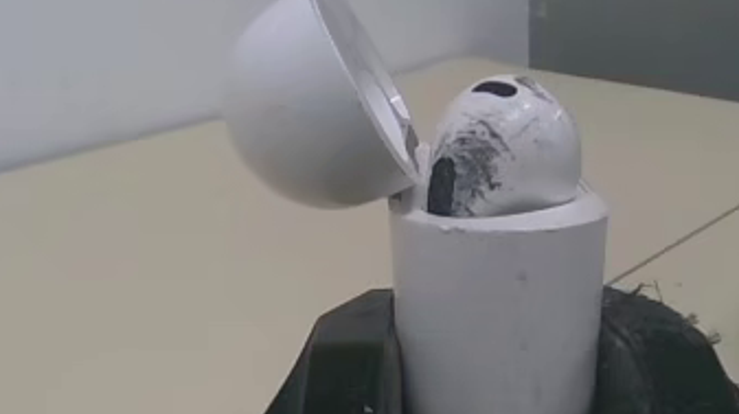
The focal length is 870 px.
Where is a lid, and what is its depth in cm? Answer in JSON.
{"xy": [319, 123], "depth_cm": 7.4}
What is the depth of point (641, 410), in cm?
7.0
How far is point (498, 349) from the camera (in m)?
0.08
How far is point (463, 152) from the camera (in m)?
0.08
